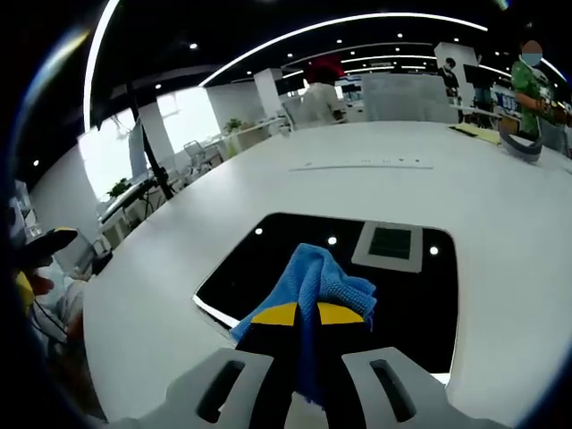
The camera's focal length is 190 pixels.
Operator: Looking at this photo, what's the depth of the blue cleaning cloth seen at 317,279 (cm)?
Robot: 12 centimetres
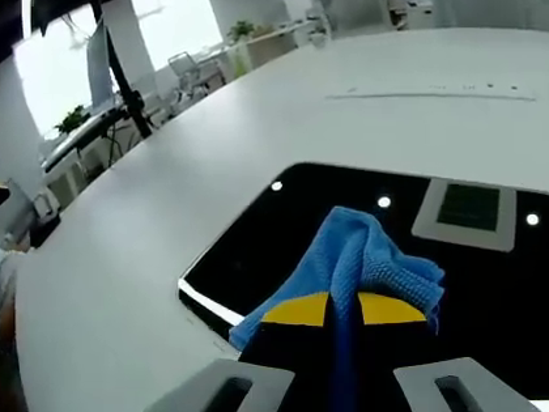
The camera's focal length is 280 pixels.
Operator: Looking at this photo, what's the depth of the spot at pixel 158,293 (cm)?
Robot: 20 centimetres
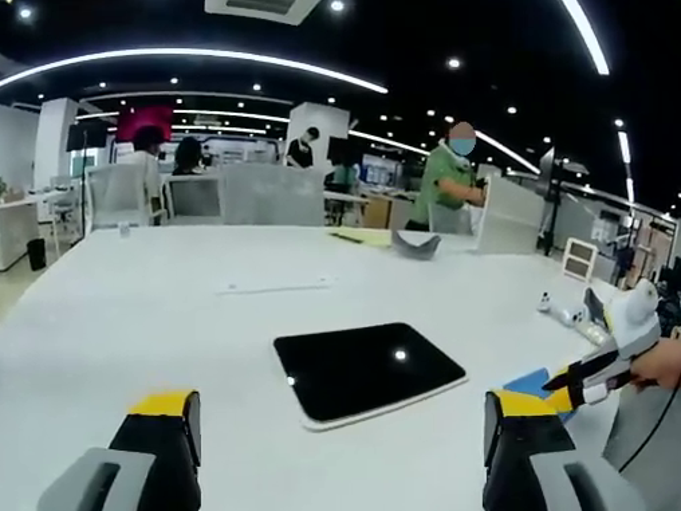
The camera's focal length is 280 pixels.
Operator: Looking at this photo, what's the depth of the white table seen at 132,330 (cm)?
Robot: 32 centimetres
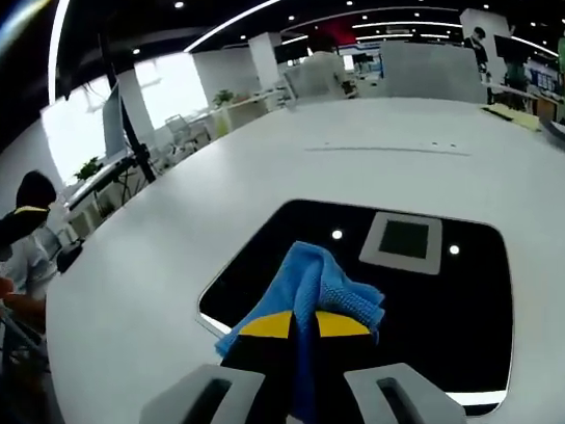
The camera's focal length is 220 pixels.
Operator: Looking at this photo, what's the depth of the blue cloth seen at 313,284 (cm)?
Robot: 12 centimetres
